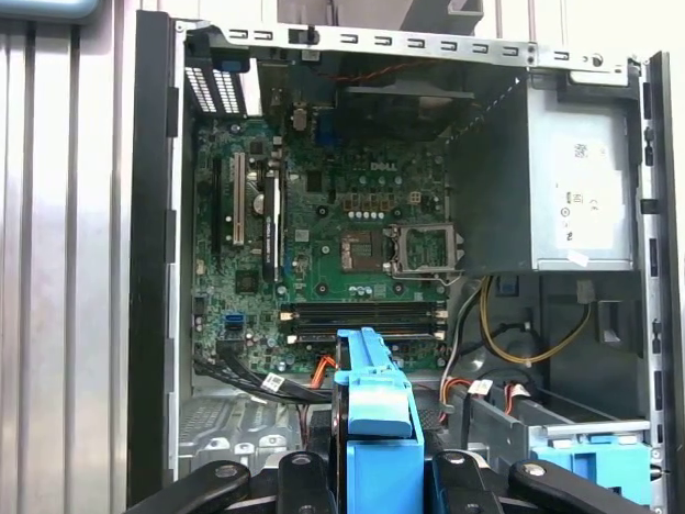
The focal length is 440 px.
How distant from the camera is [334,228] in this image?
42.4 cm

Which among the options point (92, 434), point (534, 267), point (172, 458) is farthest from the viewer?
point (92, 434)

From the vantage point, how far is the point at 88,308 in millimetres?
407

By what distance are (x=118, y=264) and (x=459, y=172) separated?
1.120ft

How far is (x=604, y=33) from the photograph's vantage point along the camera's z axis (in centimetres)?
50.2

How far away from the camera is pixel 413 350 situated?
0.42 meters

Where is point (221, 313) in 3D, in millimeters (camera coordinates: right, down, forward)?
(-113, 53, 404)

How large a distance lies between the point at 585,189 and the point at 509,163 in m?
0.06

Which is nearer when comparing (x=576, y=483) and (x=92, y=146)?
(x=576, y=483)

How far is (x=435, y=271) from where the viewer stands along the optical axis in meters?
0.41

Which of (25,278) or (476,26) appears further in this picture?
(476,26)

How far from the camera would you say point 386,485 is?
11.5 cm

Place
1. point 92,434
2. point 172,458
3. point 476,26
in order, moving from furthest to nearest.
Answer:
point 476,26
point 92,434
point 172,458

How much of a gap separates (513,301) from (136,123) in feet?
1.25

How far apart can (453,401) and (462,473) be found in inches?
12.26

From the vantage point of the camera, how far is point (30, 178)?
0.41 meters

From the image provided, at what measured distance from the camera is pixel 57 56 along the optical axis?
1.378 feet

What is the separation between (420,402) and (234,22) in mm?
358

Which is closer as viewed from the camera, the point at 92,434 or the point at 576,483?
the point at 576,483

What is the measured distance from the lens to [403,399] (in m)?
0.13

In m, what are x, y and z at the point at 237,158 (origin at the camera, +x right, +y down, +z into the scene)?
(-0.097, -0.091, 0.403)

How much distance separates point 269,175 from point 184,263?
4.06 inches

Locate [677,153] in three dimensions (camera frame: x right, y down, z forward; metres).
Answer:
(0.234, -0.072, 0.302)
